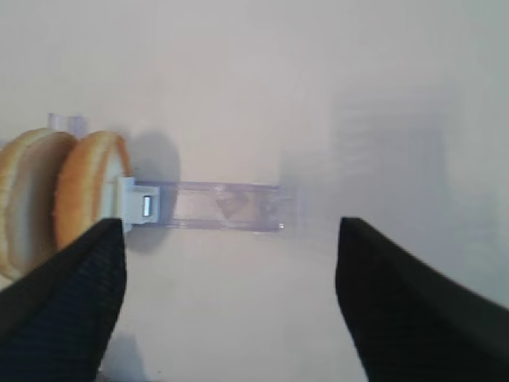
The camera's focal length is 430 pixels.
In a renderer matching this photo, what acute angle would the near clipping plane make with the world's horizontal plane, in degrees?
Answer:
4°
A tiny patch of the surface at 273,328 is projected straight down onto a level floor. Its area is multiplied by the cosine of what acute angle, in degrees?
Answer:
0°
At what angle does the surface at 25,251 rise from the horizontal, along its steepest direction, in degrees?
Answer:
83°
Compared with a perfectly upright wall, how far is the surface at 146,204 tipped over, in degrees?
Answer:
7°
